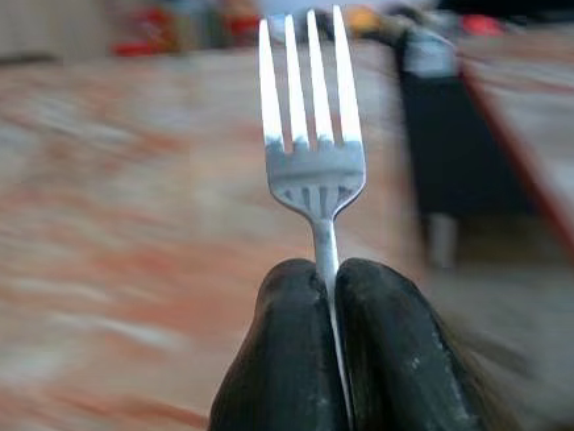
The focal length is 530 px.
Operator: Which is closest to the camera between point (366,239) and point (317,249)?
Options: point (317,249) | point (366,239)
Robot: point (317,249)
